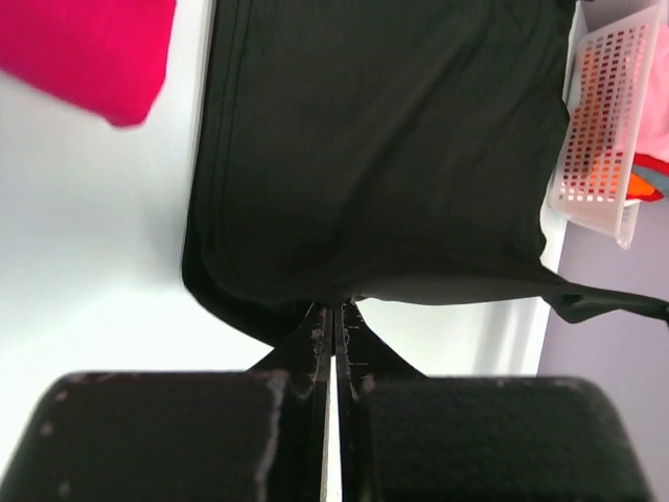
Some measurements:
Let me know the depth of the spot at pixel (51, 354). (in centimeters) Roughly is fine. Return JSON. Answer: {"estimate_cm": 15}
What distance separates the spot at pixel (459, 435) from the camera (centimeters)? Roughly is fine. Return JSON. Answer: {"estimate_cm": 3}
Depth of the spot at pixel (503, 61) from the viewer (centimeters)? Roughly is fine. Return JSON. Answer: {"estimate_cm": 42}
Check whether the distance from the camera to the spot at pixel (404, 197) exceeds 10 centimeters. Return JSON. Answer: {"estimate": true}
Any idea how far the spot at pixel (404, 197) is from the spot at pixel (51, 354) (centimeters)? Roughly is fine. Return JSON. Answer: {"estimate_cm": 24}
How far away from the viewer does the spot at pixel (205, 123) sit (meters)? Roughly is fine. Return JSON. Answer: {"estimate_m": 0.18}
